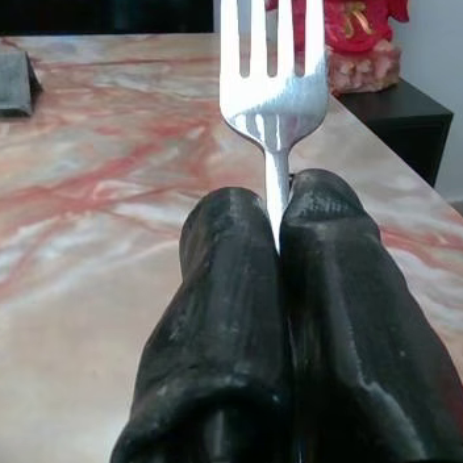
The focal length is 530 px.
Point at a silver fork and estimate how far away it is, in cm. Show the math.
Location: (275, 111)
Endpoints: (221, 107), (326, 107)
Apparent span = 326 - 221 = 105 px
Physical span ≈ 2.3 cm
Distance from the camera = focal length * physical span / apparent span = 530 * 2.3 / 105 = 11.6 cm
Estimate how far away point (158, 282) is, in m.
0.32
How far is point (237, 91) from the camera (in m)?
0.12
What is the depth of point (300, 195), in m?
0.10
